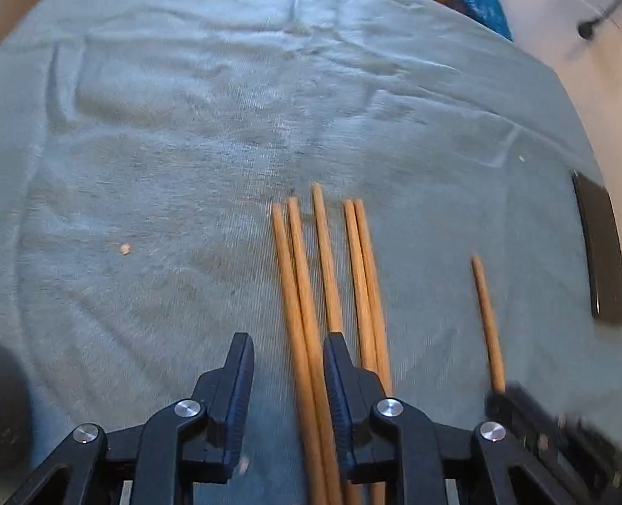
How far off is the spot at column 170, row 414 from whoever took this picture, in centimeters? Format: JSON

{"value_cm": 7.3}

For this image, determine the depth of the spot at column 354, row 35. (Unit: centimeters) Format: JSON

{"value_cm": 26.3}

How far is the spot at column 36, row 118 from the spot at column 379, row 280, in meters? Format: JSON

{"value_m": 0.254}

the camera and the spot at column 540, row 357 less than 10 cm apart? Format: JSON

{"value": false}

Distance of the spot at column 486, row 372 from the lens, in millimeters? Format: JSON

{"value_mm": 187}

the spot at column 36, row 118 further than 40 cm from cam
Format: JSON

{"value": false}

